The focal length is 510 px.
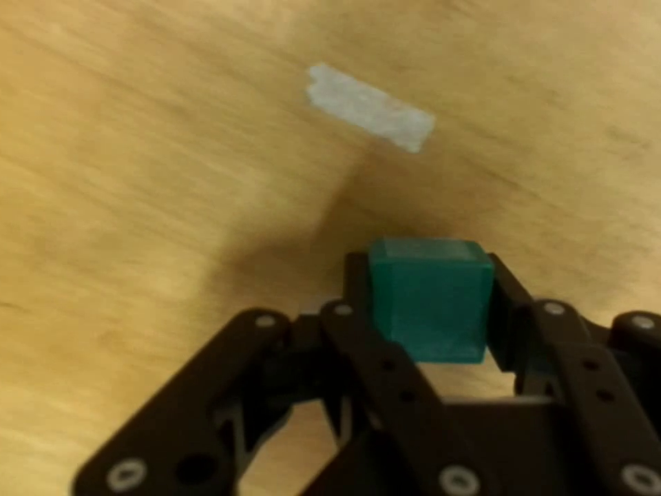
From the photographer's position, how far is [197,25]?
0.512 ft

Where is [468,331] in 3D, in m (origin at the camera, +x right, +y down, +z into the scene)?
(0.040, 0.024, 0.146)

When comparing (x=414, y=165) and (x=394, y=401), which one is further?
(x=414, y=165)

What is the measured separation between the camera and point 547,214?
0.589 ft

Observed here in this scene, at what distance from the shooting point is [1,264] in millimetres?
179

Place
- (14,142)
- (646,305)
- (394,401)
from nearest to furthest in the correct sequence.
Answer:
(394,401) < (14,142) < (646,305)

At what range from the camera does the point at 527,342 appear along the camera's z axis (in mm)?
127

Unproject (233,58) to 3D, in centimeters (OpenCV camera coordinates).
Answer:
(-3.0, -6.0, 15.9)

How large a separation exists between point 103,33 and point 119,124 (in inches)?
1.07

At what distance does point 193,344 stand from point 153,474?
11.7cm

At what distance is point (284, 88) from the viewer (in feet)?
0.53

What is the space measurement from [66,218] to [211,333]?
6.4 centimetres

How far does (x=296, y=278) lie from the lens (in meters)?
0.18

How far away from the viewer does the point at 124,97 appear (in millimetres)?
162

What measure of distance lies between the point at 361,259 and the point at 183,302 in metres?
0.07

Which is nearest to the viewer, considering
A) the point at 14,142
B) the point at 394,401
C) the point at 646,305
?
the point at 394,401

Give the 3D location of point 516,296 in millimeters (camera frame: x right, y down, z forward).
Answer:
(51, 13, 137)

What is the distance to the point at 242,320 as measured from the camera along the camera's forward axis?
0.12 meters

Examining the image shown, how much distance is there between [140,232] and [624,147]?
0.17 metres

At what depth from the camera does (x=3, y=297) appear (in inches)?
7.19

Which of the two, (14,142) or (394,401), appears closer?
(394,401)

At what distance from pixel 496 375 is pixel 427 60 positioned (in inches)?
4.74
